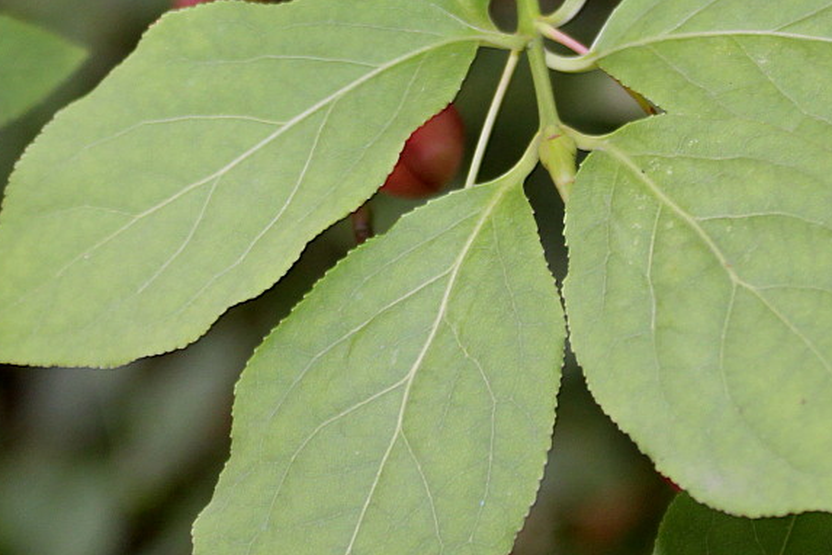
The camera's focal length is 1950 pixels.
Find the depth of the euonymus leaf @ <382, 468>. around 8.0 inches
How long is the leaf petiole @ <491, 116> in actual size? around 0.7 inches
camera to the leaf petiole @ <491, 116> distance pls around 8.9 inches
